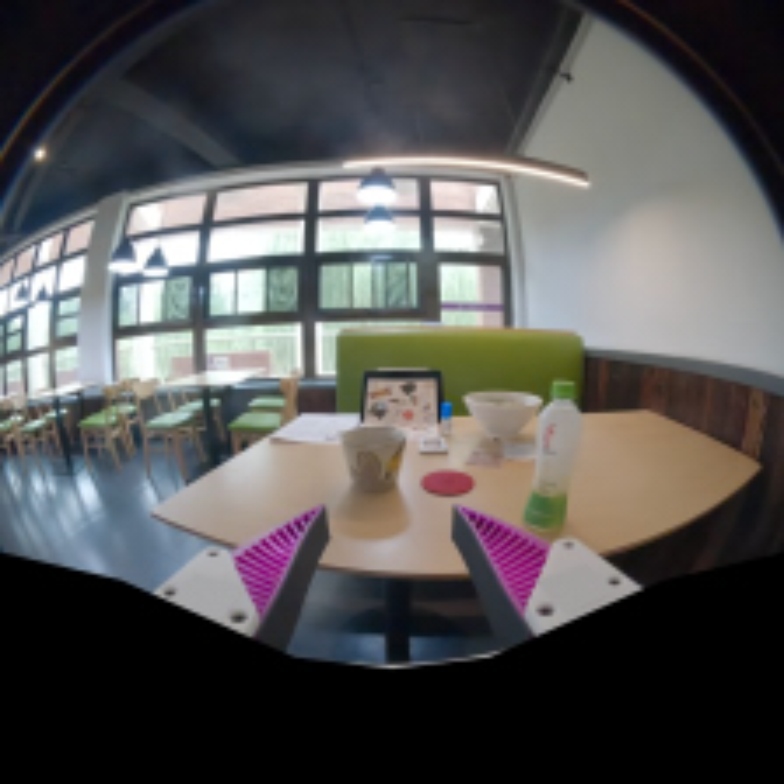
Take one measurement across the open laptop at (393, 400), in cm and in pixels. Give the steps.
Actual size: about 23.1 cm
Edge pixels: (362, 400), (439, 400)
Size in the image = 439 - 362 = 77 px
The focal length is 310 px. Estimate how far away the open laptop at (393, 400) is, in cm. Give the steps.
Depth = focal length * actual size / size in the image = 310 * 23.1 / 77 = 93.0 cm
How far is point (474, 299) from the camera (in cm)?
328.9
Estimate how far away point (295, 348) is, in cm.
324.3
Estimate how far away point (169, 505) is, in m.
0.358
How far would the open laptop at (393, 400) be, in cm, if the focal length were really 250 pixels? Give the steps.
Depth = focal length * actual size / size in the image = 250 * 23.1 / 77 = 75.0 cm
